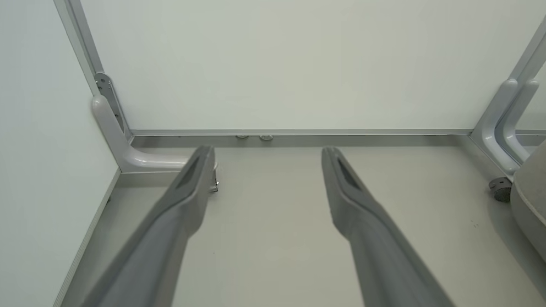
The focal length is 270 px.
Tell which is farther away: point <375, 48> or point <418, 111>.
A) point <375, 48> B) point <418, 111>
B
Tell which is farther away: point <448, 42> or point <246, 301>.
A) point <448, 42> B) point <246, 301>
A
Tell which is farther away: point <192, 88> or point <30, 142>.
A) point <192, 88> B) point <30, 142>
A
From where this photo was taken, how far away is point <252, 264>?
A) 297 mm B) 529 mm C) 943 mm
B
